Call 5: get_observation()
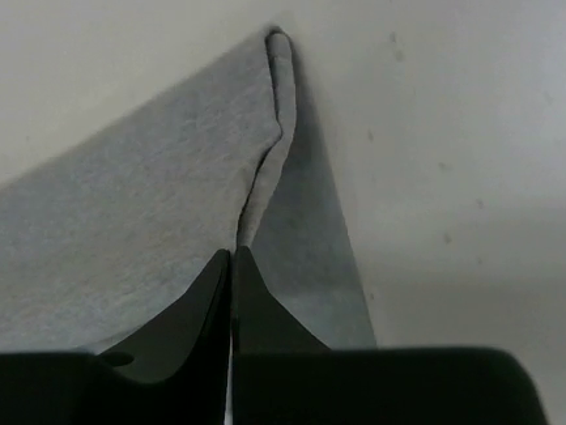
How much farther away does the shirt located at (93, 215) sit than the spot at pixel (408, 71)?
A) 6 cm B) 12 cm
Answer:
B) 12 cm
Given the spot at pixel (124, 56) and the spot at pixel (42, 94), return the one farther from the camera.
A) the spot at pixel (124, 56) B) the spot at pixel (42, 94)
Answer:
B) the spot at pixel (42, 94)
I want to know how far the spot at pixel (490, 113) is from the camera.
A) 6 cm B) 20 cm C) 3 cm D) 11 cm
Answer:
B) 20 cm
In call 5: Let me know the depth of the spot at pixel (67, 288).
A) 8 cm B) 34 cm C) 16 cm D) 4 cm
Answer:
B) 34 cm
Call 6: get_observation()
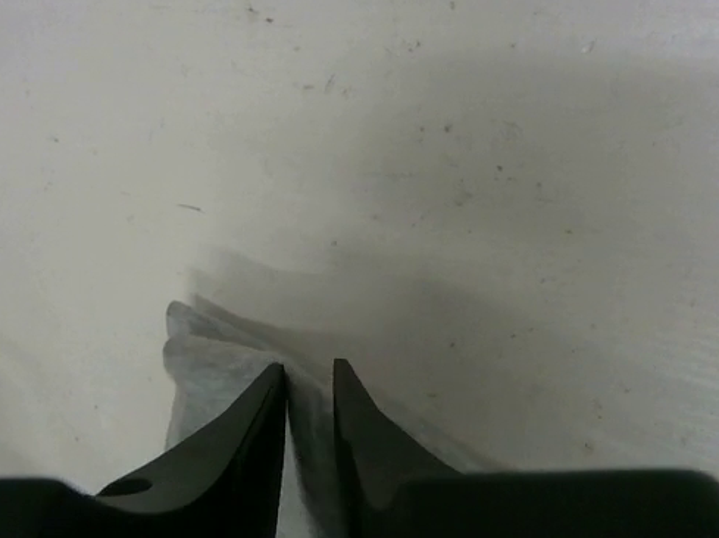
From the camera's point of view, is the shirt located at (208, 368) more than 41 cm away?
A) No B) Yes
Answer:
A) No
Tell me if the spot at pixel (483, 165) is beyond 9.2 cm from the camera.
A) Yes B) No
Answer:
A) Yes
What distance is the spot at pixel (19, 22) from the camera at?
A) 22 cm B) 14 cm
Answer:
A) 22 cm
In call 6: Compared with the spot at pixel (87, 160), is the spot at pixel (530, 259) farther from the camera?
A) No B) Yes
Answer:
A) No
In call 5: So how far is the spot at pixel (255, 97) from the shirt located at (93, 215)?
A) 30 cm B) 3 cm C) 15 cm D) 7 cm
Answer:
C) 15 cm
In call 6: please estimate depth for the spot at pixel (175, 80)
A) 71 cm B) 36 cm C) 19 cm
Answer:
C) 19 cm
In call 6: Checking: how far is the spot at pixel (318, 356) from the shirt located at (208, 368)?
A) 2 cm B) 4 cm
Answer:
B) 4 cm
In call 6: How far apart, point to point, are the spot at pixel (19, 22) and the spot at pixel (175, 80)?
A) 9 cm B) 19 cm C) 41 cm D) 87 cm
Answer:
A) 9 cm
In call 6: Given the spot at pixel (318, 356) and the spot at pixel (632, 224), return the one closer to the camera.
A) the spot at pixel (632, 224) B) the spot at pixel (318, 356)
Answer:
A) the spot at pixel (632, 224)
